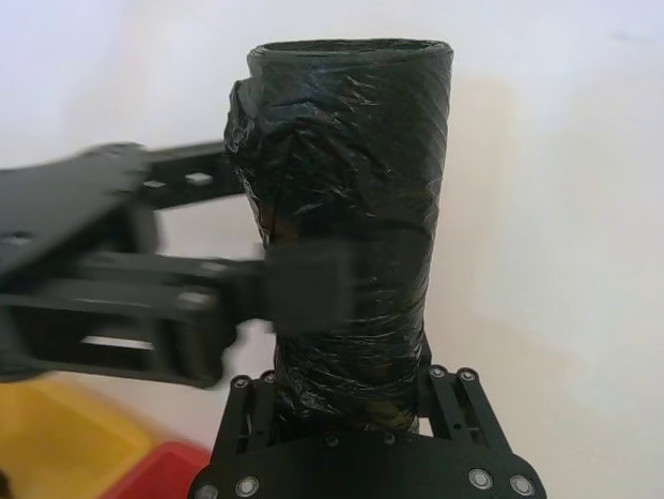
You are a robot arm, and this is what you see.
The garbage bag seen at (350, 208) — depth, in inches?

4.0 inches

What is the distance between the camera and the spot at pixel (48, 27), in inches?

11.3 inches

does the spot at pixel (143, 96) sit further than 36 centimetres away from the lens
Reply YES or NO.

NO

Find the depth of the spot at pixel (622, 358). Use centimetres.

19.2 centimetres

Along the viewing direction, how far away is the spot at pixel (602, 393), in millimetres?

200 millimetres

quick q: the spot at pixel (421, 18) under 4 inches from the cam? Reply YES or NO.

NO

